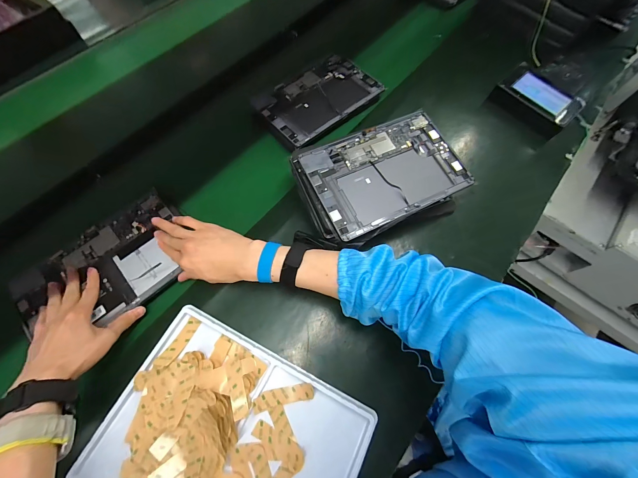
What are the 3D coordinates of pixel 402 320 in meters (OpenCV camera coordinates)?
(0.100, 0.097, 0.322)

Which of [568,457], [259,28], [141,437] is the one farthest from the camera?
[259,28]

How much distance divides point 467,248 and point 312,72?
0.50m

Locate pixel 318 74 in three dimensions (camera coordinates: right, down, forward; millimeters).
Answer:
(-2, -379, 620)

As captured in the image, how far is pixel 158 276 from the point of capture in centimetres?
42.5

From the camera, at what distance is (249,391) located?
0.37m

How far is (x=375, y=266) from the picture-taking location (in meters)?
0.34

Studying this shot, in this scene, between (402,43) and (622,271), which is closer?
(622,271)

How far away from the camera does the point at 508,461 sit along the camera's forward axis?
20.8 cm

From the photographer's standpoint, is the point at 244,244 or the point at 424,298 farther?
the point at 244,244

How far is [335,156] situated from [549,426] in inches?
15.83

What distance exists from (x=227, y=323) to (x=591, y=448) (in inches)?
15.56

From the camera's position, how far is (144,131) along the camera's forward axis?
1.963ft

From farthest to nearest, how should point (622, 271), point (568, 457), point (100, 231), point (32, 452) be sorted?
point (622, 271), point (100, 231), point (32, 452), point (568, 457)

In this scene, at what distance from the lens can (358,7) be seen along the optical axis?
1026mm

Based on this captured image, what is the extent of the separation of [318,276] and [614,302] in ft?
2.30

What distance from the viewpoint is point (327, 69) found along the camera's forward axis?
2.062 ft

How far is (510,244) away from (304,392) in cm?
43.7

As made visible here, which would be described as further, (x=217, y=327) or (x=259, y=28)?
(x=259, y=28)

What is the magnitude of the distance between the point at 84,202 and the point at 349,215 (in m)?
0.50

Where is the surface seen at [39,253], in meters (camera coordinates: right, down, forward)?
(-0.454, 0.023, 0.439)

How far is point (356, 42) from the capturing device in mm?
1111

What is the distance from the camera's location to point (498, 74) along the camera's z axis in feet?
2.06
